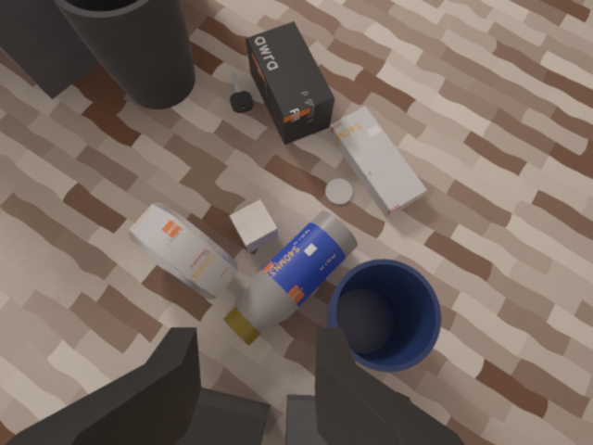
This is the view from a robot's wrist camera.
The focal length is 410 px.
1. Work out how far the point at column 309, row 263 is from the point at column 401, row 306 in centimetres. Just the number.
8.1
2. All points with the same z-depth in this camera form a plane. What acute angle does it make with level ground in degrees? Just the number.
16
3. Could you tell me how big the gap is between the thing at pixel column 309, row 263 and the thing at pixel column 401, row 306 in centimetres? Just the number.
1.4
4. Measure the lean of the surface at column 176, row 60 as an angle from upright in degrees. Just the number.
4
